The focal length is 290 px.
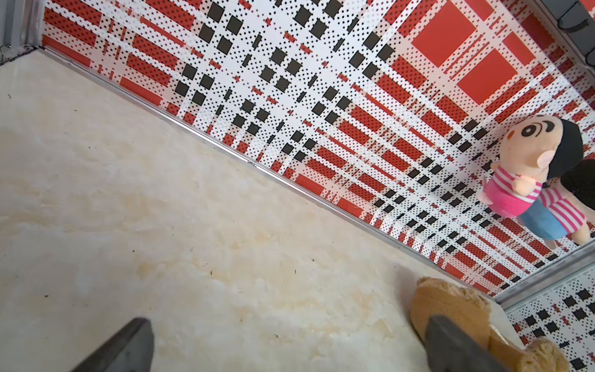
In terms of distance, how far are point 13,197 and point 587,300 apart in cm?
110.9

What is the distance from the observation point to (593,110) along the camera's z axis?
1.765 ft

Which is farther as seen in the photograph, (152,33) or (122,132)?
(152,33)

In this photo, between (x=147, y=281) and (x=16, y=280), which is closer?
(x=16, y=280)

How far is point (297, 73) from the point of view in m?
0.481

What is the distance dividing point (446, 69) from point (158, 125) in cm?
48.0

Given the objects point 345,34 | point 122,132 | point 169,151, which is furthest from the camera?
point 345,34

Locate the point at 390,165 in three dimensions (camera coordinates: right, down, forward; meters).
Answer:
(0.195, -0.042, 0.615)

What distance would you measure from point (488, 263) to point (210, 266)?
0.772 meters

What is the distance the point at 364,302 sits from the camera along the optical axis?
1.550 feet

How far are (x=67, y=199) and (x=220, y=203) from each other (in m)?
0.179

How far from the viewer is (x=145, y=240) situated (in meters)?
0.309

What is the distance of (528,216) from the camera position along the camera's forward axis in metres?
0.602

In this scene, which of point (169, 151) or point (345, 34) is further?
point (345, 34)

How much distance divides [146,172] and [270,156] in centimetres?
26.3

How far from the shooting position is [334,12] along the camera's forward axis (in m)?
0.423

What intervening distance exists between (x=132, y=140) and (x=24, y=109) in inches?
4.53

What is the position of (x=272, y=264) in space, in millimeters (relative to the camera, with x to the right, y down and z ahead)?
(-35, 101, 403)

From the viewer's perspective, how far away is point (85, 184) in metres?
0.306

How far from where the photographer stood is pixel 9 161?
273 mm

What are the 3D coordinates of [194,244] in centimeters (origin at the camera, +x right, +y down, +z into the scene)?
(-12.5, 6.5, 34.6)

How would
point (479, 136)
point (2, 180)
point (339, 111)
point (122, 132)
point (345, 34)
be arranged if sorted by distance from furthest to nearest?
point (479, 136) → point (339, 111) → point (345, 34) → point (122, 132) → point (2, 180)

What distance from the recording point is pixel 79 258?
26.0cm
